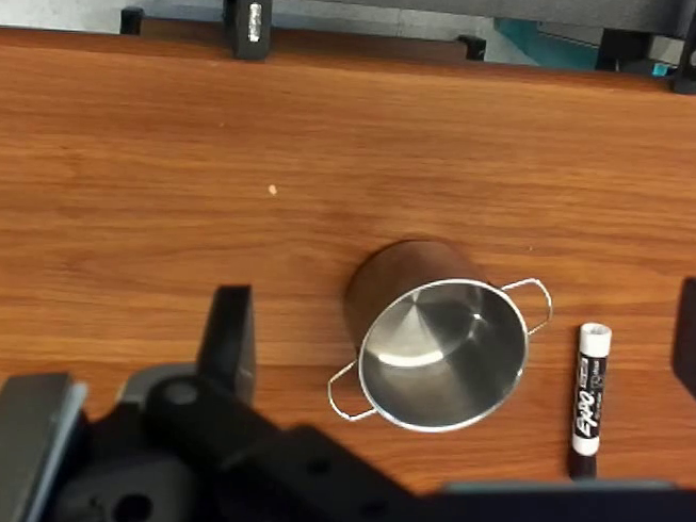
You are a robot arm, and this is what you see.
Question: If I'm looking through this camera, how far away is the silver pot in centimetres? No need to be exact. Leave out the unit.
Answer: 50

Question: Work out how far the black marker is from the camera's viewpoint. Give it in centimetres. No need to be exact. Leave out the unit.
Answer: 51

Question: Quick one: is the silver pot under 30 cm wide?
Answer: yep

